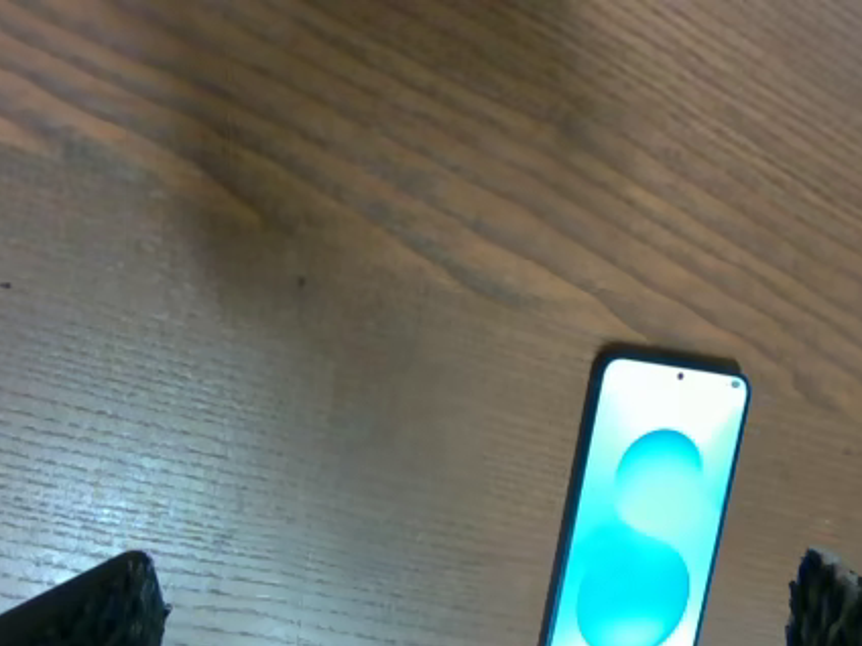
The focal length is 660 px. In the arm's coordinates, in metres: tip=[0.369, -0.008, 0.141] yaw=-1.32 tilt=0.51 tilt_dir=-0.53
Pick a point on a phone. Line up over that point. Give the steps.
Phone: pixel (667, 403)
Where the gripper would land: (332, 419)
Offset right in the picture: about 0.133 m
Offset up in the picture: about 0.001 m
Picture right, in the arm's axes = (cos(yaw), sin(yaw)) = (cos(-1.32), sin(-1.32)) = (0.248, -0.969)
Picture up, in the arm's axes = (-sin(yaw), cos(yaw)) = (0.969, 0.248)
Move = offset right * picture right + offset up * picture up = 0.133 * (0.248, -0.969) + 0.001 * (0.969, 0.248) = (0.034, -0.129) m
New position = tip + move = (0.369, -0.008) + (0.034, -0.129) = (0.403, -0.137) m
Length of the move = sqrt(0.034^2 + (-0.129)^2) = 0.133 m
Already lined up (within 0.02 m)? 0.133 >= 0.02, so no
